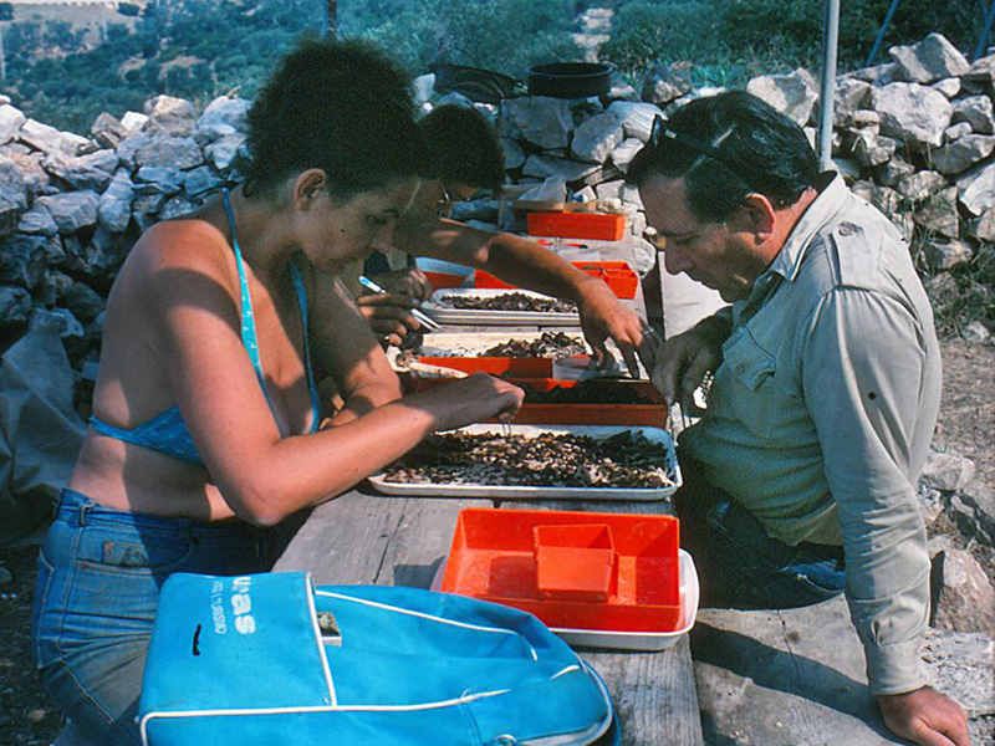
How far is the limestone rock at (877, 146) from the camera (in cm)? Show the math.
Edge pixels: (852, 148), (896, 148)
Real size: about 33.9 cm
Size in pixels = 896 - 852 = 44 px
Focal length: about 980 px
Distance = focal length * real size / size in pixels = 980 * 33.9 / 44 = 755.0 cm
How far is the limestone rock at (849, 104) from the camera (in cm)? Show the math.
Edge pixels: (848, 78), (848, 126)
Real size: about 36.6 cm
Size in pixels = 126 - 78 = 48 px
Distance = focal length * real size / size in pixels = 980 * 36.6 / 48 = 747.2 cm
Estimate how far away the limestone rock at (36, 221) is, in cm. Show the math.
Edge pixels: (16, 228), (58, 228)
Real size: about 24.0 cm
Size in pixels = 58 - 16 = 42 px
Distance = focal length * real size / size in pixels = 980 * 24.0 / 42 = 560.0 cm
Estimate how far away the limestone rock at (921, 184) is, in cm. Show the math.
Edge pixels: (901, 196), (939, 173)
Real size: about 33.3 cm
Size in pixels = sqrt((939 - 901)^2 + (196 - 173)^2) = 44 px
Distance = focal length * real size / size in pixels = 980 * 33.3 / 44 = 741.7 cm
